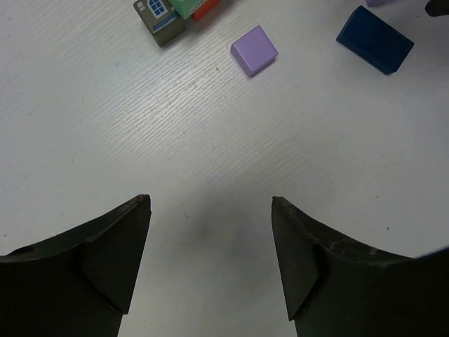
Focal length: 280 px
How wide do my fingers need to spread to hold the purple cube in cm? Digits only.
3.2
The purple cube at pixel x=254, y=50 from the house-painted block at pixel x=160, y=17, distance in cm? Digits only.
8.1
what is distance of the house-painted block to the camera
Measure in cm. Digits only.
21.4
